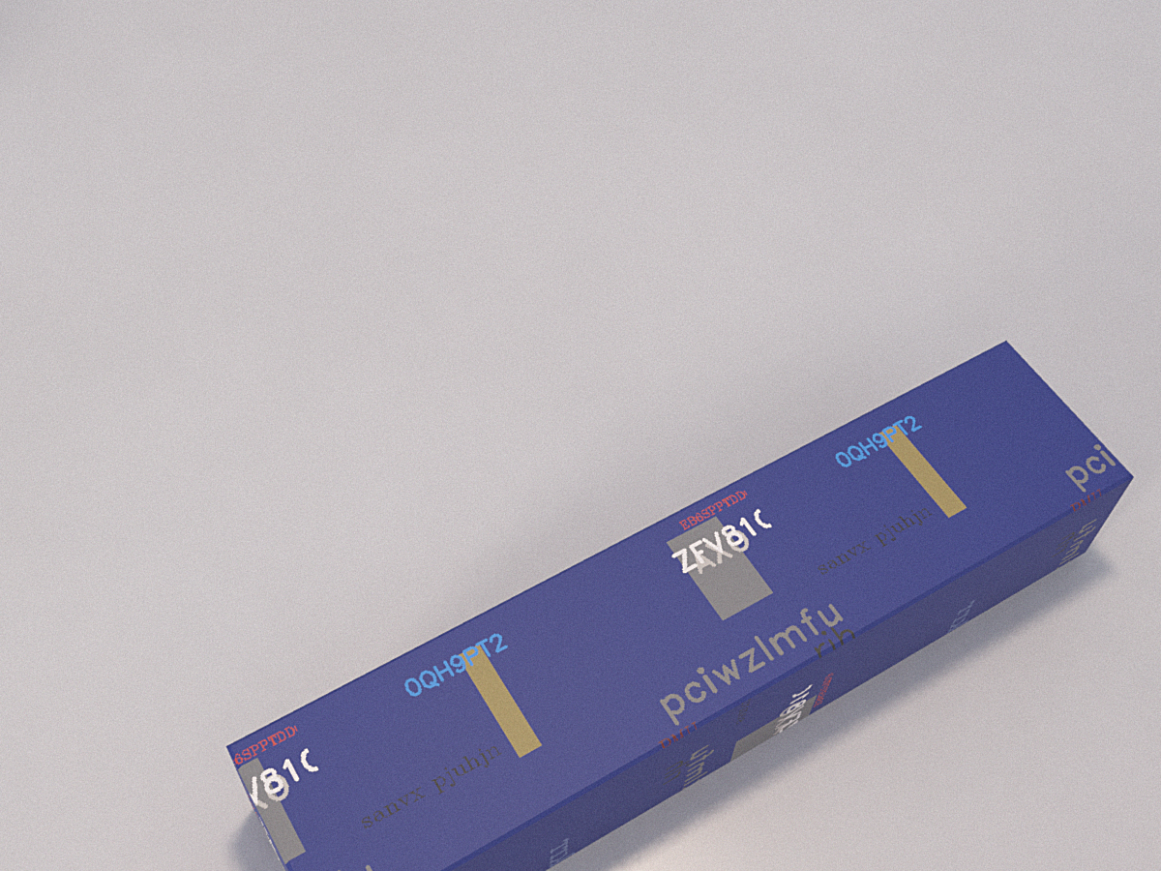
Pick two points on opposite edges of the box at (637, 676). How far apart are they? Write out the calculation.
Actual span ≈ 19.3 cm
Edges: (281, 862), (1097, 437)
Span in pixels = sqrt((1097 - 281)^2 + (862 - 437)^2) = 920 px
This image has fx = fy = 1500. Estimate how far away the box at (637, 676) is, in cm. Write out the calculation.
Distance = focal length * actual span / span in pixels = 1500 * 19.3 / 920 = 31.5 cm
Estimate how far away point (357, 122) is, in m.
0.424
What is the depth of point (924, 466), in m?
0.324
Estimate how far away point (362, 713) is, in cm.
28.8
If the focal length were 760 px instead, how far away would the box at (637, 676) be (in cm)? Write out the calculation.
Distance = focal length * actual span / span in pixels = 760 * 19.3 / 920 = 15.9 cm
